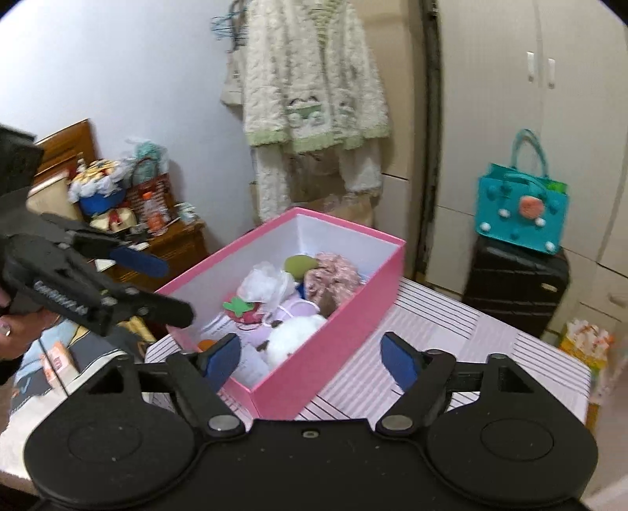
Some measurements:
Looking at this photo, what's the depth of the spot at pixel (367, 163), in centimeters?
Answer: I'd say 118.6 cm.
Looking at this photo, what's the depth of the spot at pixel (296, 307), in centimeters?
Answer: I'd say 39.5 cm.
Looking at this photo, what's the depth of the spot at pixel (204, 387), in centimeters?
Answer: I'd say 7.2 cm.
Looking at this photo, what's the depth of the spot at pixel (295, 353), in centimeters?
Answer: I'd say 25.2 cm.
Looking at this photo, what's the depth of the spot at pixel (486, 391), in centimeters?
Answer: I'd say 6.2 cm.
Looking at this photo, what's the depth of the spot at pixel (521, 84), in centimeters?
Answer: I'd say 58.5 cm.
